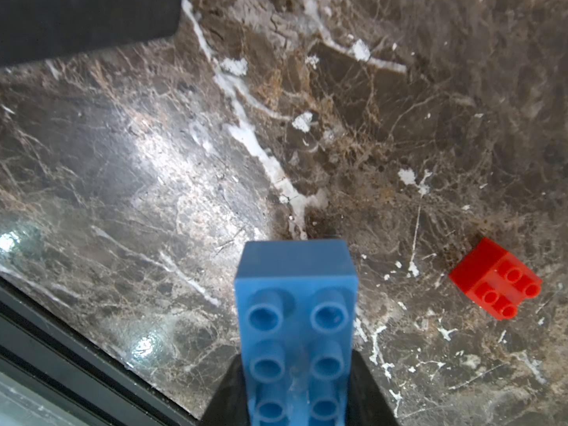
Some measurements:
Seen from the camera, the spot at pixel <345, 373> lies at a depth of 3 in.
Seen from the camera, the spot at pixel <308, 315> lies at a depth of 3 in.
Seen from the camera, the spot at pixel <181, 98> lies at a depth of 5 in.
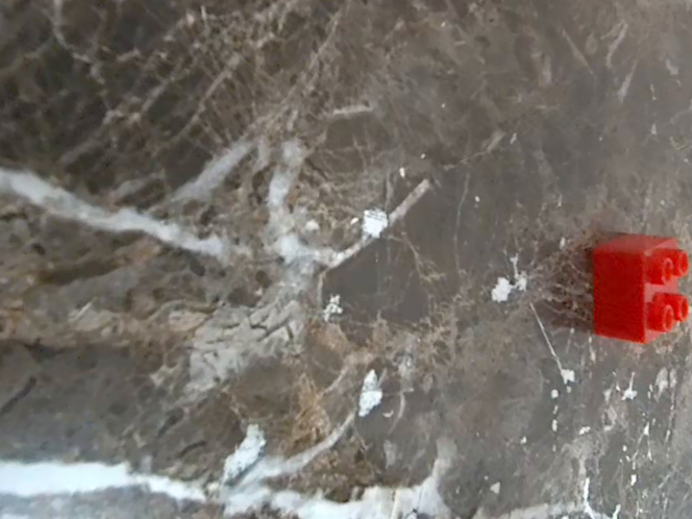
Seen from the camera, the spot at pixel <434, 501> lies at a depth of 8 in.
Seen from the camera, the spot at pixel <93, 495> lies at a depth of 5 in.
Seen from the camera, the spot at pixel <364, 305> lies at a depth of 7 in.
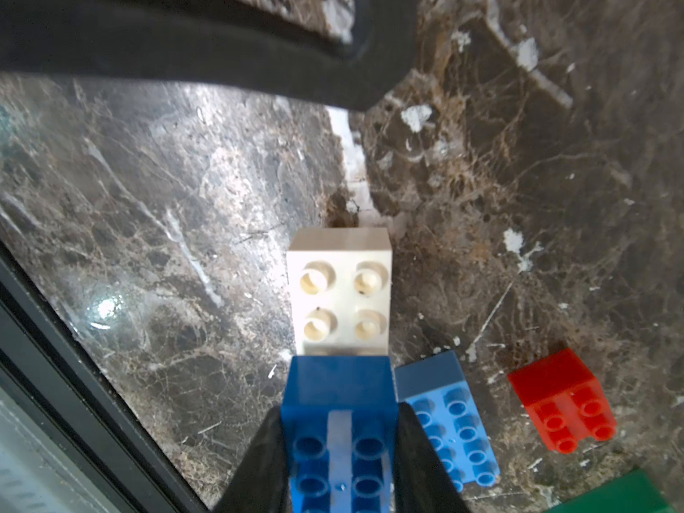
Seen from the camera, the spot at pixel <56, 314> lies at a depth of 6 in.
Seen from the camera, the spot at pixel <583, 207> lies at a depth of 5 in.
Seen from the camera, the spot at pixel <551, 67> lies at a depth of 4 in.
